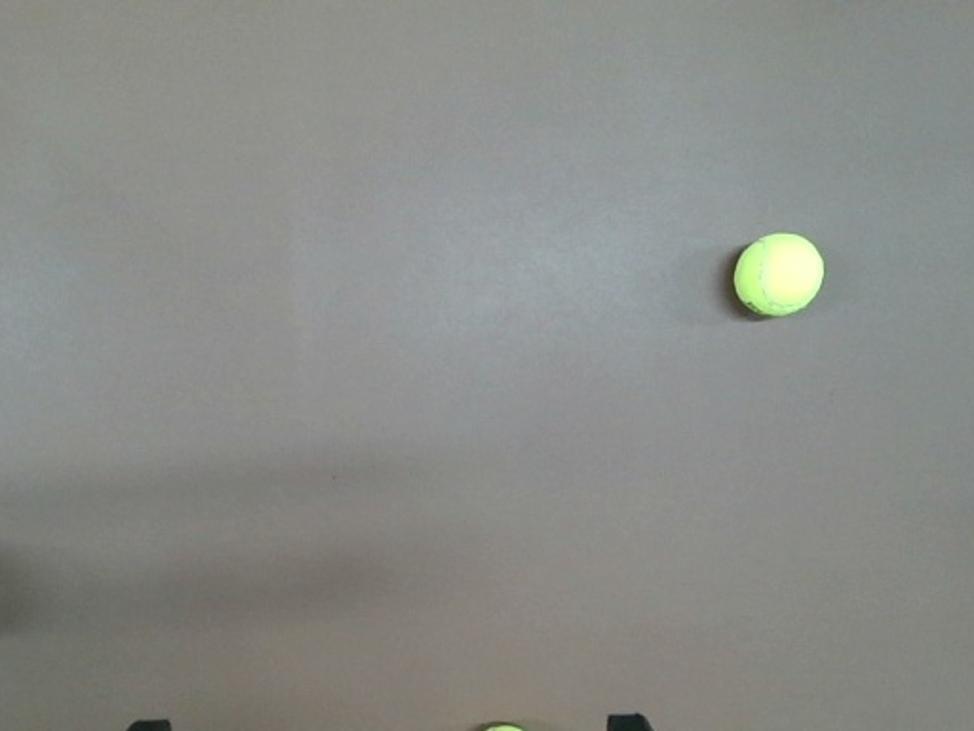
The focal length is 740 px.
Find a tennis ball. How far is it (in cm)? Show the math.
Pixel: (780, 267)
Endpoints: (779, 235), (779, 315)
Apparent size = 315 - 235 = 80 px
True size ≈ 6.2 cm
Depth = focal length * true size / apparent size = 740 * 6.2 / 80 = 57.4 cm
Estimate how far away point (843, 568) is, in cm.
66.7
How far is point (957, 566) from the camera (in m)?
0.667
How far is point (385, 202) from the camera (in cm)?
61.5
